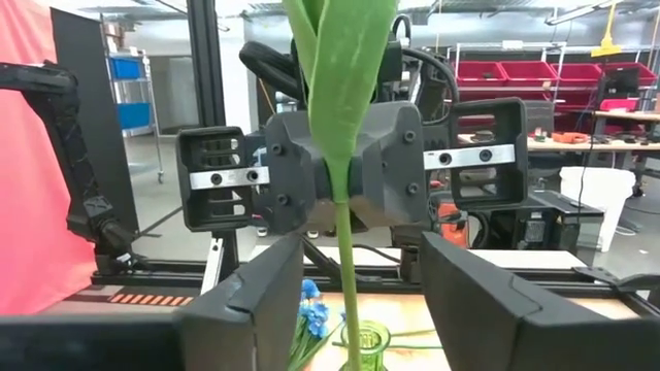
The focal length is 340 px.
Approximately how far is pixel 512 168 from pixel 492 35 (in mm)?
5033

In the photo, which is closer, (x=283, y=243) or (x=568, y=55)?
(x=283, y=243)

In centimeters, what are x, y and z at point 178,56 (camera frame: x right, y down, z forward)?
(-215.0, -184.4, 465.9)

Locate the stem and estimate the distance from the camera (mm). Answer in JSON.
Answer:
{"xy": [345, 257], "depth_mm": 117}

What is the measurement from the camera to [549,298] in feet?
0.212

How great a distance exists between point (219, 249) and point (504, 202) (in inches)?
20.83

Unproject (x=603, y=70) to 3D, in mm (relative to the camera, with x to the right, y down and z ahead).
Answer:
(3049, -1307, 3696)

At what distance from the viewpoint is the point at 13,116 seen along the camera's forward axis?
179.7 cm

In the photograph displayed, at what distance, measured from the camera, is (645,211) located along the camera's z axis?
320.6 cm

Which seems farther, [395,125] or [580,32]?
[580,32]

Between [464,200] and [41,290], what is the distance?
254.6 centimetres

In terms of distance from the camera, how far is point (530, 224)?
2014 mm

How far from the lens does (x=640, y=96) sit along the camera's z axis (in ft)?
11.391

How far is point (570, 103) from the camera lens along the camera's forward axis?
12.129 feet

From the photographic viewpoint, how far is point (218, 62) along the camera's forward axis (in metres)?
0.537

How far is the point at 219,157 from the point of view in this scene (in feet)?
0.615

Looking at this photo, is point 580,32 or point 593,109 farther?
point 580,32

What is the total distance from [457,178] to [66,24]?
286.8cm
